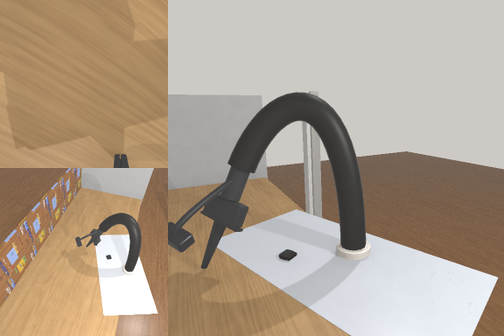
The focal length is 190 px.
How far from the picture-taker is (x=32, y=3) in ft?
0.354

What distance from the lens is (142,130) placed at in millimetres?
129

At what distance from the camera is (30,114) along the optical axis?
0.387 ft

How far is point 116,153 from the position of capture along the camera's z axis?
5.11 inches

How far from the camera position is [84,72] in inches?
4.66

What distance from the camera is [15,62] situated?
0.112 metres

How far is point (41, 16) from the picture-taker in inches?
4.33

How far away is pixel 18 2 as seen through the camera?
0.107 metres

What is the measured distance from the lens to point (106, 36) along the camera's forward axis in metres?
0.116
